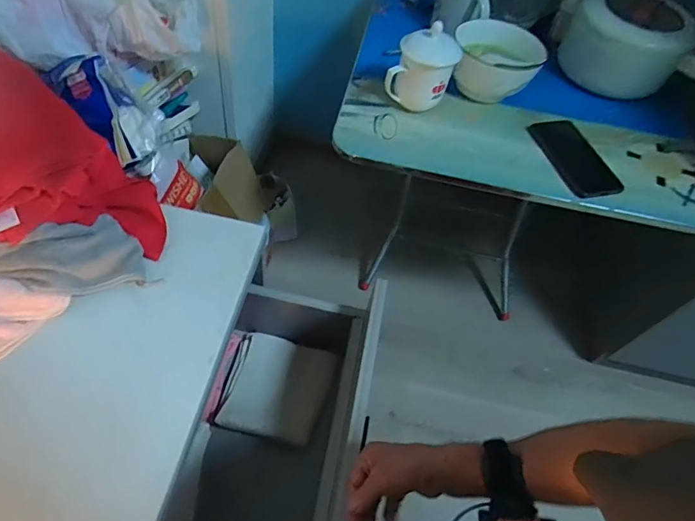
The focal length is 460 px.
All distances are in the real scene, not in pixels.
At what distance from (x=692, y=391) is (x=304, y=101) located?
1223 millimetres

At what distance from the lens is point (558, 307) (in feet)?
4.08

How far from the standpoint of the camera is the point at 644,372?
1.19 meters

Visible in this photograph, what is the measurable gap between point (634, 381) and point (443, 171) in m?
0.90

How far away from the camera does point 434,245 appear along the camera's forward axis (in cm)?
133.7

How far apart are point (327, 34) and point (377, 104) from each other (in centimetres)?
46.0

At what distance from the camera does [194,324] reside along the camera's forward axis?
0.59 metres

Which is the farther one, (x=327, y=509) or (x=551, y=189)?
(x=551, y=189)

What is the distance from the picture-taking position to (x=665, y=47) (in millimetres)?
833

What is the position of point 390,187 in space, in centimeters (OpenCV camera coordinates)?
(10.3, -18.1, 116.6)

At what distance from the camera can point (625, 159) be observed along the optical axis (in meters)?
0.78

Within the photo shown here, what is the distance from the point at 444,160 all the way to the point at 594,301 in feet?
2.05

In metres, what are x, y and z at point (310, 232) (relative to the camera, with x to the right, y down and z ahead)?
(-0.108, -0.078, 1.305)

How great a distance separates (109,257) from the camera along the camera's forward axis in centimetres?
59.7

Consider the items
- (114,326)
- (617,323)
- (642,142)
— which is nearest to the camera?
(114,326)

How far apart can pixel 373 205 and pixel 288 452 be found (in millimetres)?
680

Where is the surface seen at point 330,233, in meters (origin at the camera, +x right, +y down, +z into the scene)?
(-0.050, -0.076, 1.307)

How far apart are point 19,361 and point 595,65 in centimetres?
109.1

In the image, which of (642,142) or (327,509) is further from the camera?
(642,142)

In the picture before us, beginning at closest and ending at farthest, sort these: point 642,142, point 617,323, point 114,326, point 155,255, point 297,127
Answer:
point 114,326 < point 155,255 < point 642,142 < point 617,323 < point 297,127

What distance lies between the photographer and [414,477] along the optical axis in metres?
0.48

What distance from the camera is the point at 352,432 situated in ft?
1.88

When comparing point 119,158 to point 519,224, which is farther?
point 519,224
